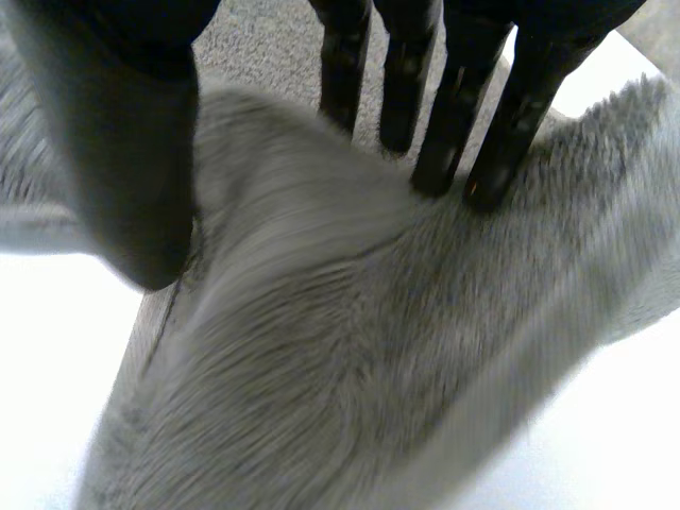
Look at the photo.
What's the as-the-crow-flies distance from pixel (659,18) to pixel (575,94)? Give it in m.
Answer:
0.243 m
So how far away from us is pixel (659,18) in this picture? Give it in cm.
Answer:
48.0 cm
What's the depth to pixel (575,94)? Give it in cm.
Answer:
36.0 cm
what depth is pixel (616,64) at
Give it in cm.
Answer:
43.4 cm
